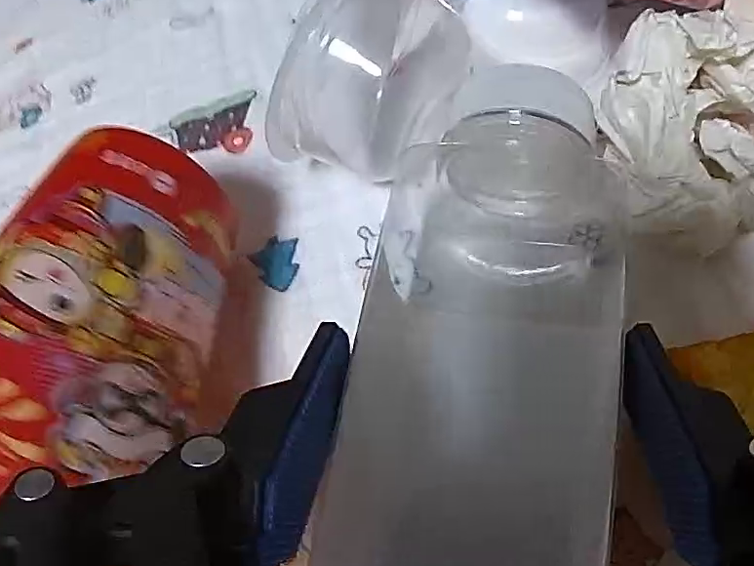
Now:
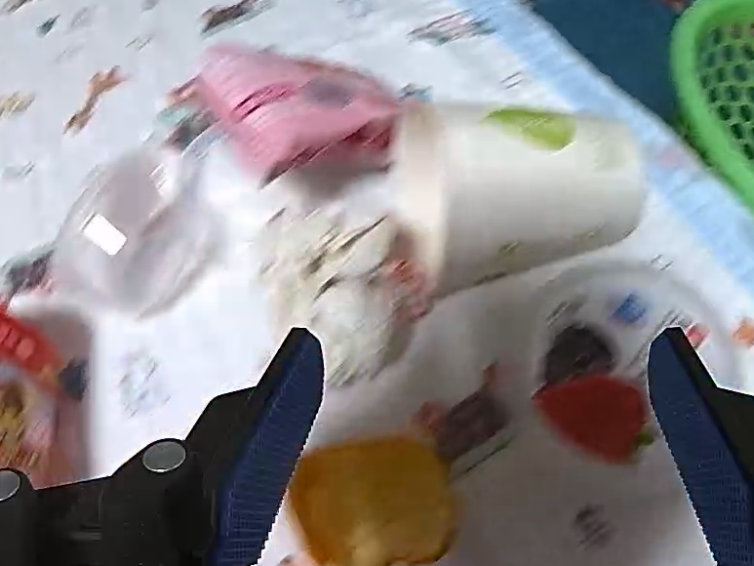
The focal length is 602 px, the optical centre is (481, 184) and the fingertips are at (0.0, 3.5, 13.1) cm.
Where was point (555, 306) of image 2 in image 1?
out of view
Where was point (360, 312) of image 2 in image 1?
out of view
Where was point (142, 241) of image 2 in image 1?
[395, 80]
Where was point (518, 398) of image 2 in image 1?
out of view
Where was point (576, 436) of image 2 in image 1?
out of view
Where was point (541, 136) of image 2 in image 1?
out of view
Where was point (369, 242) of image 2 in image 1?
out of view
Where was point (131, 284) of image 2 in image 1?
[379, 132]
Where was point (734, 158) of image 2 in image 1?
out of view
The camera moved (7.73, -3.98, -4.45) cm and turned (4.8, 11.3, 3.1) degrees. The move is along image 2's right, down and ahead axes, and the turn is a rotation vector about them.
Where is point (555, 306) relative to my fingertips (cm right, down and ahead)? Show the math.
In image 1: out of view, so can't triangulate
Depth ≈ 21.6 cm
Right of the camera = (x - centre x) * depth / focal length = (555 - 481) * 21.6 / 602 = 2.7 cm
Down from the camera = (y - centre y) * depth / focal length = (306 - 184) * 21.6 / 602 = 4.4 cm
Offset = (right, down, depth) - fingertips = (2.7, 4.4, 21.6) - (0.0, 3.5, 13.1) = (2.7, 0.9, 8.5) cm
Would the fingertips close on that exact spot? no
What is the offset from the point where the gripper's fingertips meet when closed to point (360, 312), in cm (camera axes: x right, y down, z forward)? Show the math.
In image 1: out of view, so can't triangulate
Depth ≈ 19.1 cm
Right of the camera ≈ -3.9 cm
Down from the camera ≈ 4.2 cm
Offset = (right, down, depth) - fingertips = (-3.9, 4.2, 19.1) - (0.0, 3.5, 13.1) = (-3.9, 0.7, 6.0) cm
Would the fingertips close on that exact spot? no
